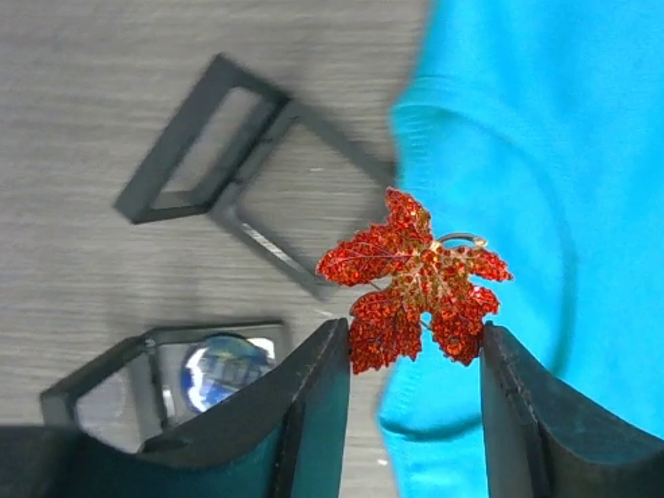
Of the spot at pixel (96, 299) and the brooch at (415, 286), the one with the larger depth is the spot at pixel (96, 299).
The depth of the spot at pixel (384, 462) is 30.5 centimetres.
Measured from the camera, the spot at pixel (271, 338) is 29.4 centimetres away.
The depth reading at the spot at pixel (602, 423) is 7.6 centimetres.
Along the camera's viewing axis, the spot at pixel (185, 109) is 21.6 centimetres out.
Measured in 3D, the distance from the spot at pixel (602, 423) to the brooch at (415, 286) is 6.7 centimetres.
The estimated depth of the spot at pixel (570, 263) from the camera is 27.0 centimetres.
